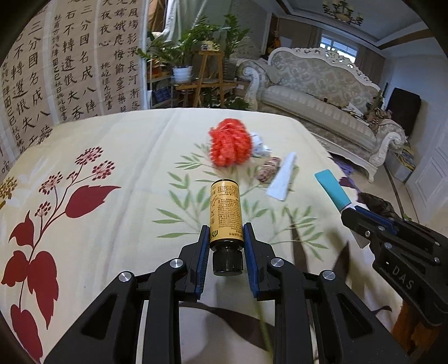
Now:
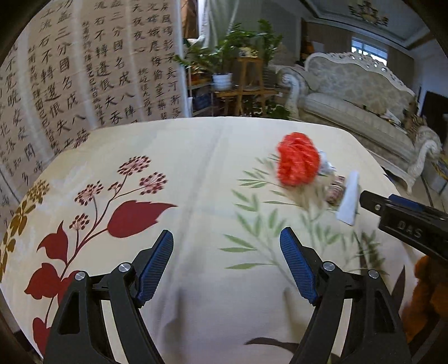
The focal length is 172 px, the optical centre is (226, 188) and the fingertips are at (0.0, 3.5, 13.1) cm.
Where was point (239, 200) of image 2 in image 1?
[173, 180]
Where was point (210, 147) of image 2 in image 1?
[155, 136]
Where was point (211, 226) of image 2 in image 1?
[147, 202]
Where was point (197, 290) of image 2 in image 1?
[132, 257]
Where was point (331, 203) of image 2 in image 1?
[262, 180]
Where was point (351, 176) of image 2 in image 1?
[287, 157]
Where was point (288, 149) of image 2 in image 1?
[220, 133]
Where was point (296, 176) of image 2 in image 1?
[225, 157]
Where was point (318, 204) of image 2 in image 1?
[249, 182]
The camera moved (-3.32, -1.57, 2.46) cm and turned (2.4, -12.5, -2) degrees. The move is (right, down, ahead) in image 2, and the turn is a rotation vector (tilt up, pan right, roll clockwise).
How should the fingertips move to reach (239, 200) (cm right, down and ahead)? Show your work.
In image 1: (173, 180)
Lens distortion: small
With the camera's turn undone = (173, 180) rotated by (-2.4, 12.5, 2) degrees = (212, 186)
Shift in x = 212 - 239 = -27 px
Pixels from centre = 212 - 226 = -14 px
Depth = (focal length * move right - pixels from centre * move ahead) / shift = (172 * (-3.32) - (-14) * 2.46) / (-27) = (-571.04 - (-34.44)) / (-27) = -536.6 / (-27) = 19.9 cm
Right of the camera = (x - centre x) * depth / focal length = (239 - 226) * 19.9 / 172 = 1.5 cm
Down from the camera = (y - centre y) * depth / focal length = (200 - 188) * 19.9 / 172 = 1.4 cm
From the fingertips = (right, down, depth) - fingertips = (1.5, 1.4, 19.9) - (0.0, 3.5, 13.1) = (1.5, -2.1, 6.8) cm
If I closed now, would that point be between the fingertips? no
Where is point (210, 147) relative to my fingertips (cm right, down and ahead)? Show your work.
In image 1: (155, 136)
Lens distortion: too large to triangulate
Depth ~ 27.5 cm
Right of the camera ~ -2.6 cm
Down from the camera ~ -6.7 cm
From the fingertips = (right, down, depth) - fingertips = (-2.6, -6.7, 27.5) - (0.0, 3.5, 13.1) = (-2.6, -10.2, 14.4) cm
If I closed now, would that point be between the fingertips? no
